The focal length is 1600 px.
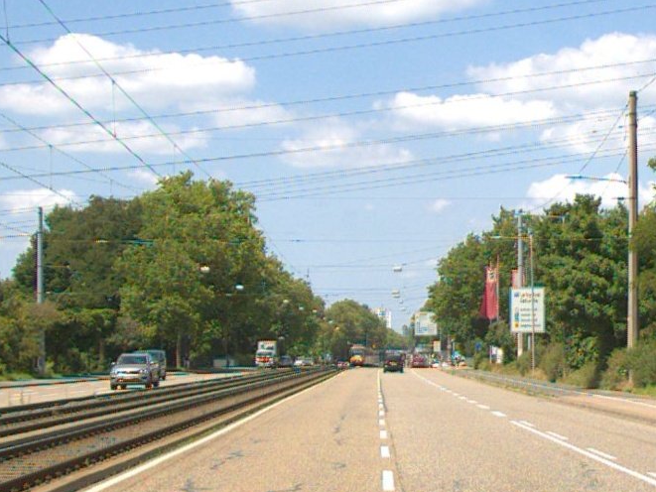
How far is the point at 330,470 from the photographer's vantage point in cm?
2152

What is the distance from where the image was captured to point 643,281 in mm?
60983

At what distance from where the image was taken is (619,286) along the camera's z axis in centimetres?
6670

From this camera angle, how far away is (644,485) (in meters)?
18.5

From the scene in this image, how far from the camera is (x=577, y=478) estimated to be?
63.5ft

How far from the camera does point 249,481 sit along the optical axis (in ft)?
64.1

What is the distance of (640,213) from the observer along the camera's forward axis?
71.3 m

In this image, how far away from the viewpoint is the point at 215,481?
19.8m

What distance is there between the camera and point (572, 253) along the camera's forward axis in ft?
230
